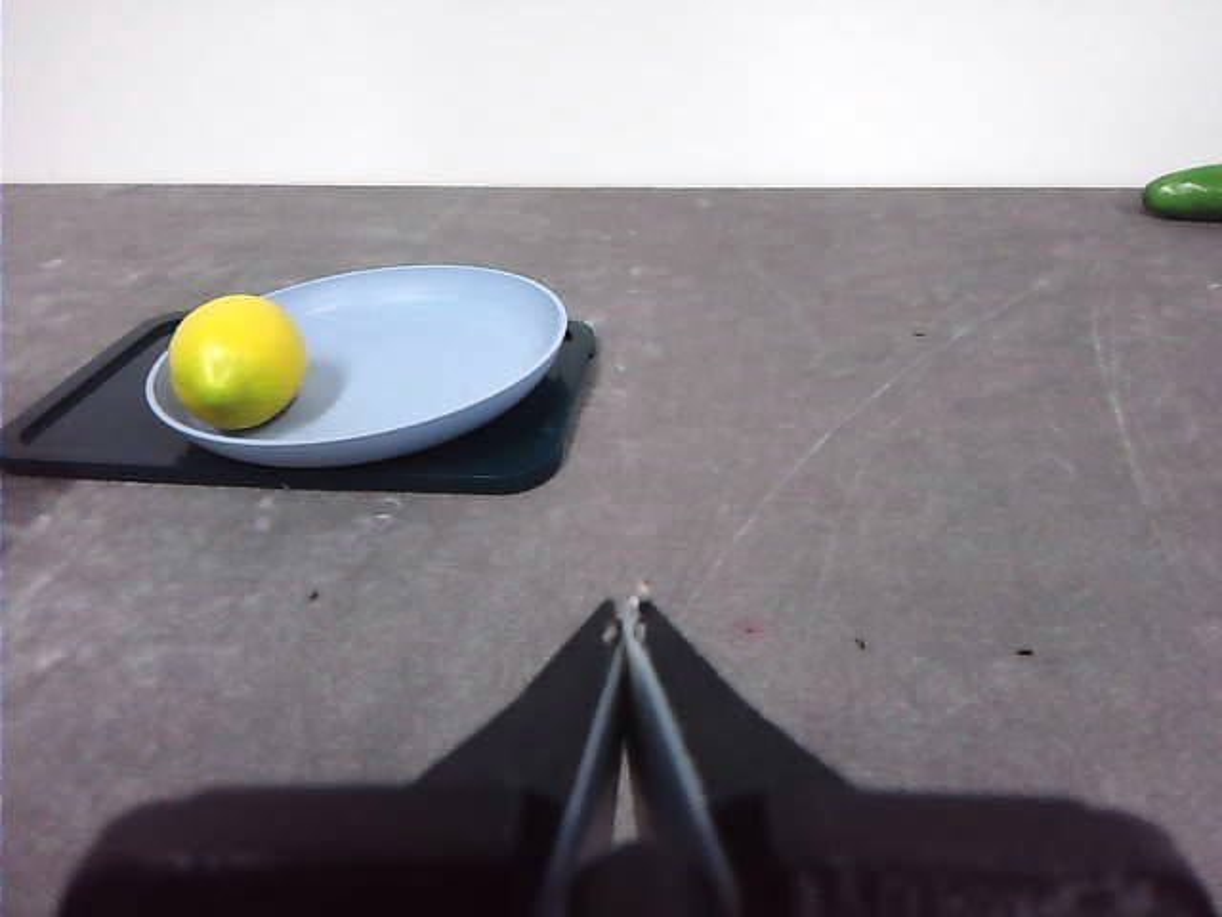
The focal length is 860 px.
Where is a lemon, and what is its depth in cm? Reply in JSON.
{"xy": [235, 348], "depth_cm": 37.2}
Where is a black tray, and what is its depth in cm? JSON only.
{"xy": [96, 428], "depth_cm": 41.1}
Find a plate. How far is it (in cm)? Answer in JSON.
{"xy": [422, 352], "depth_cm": 45.7}
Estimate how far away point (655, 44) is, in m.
0.689
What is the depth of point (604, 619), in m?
0.121
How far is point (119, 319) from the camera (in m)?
0.530
